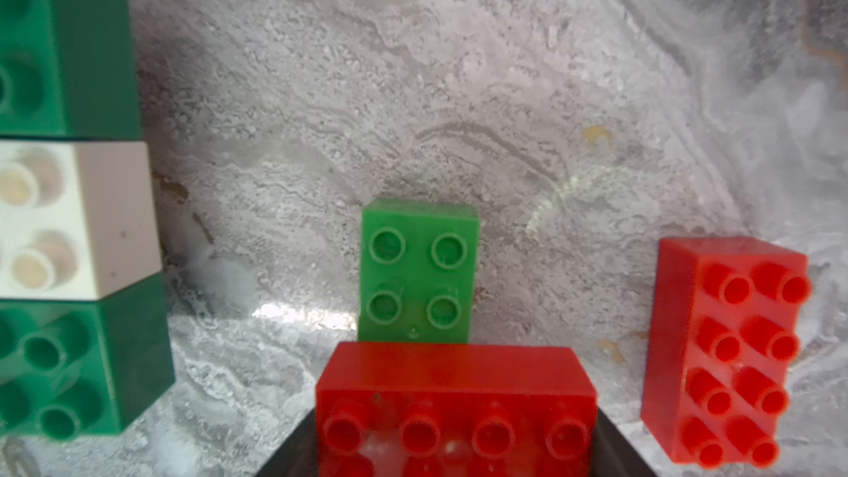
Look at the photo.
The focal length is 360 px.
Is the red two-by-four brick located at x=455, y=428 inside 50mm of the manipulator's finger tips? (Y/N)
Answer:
Y
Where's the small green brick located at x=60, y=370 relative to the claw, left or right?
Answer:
left
